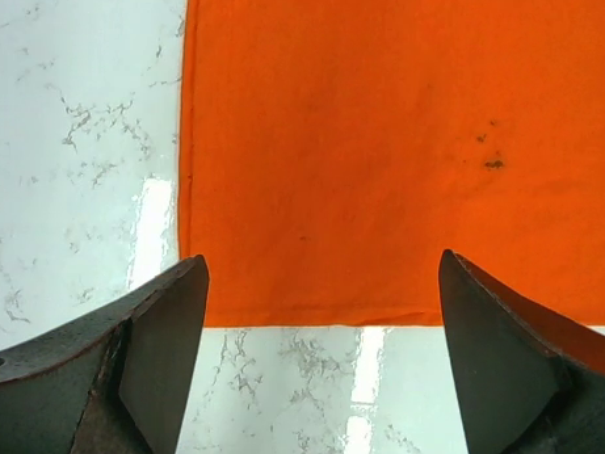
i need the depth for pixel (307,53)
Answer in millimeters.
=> approx. 331 mm
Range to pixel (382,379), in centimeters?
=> approx. 35.2 cm
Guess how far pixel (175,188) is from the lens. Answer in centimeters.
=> approx. 32.5 cm
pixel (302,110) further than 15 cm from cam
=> yes
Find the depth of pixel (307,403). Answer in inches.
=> approx. 13.6 in
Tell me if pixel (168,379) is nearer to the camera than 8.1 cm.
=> no
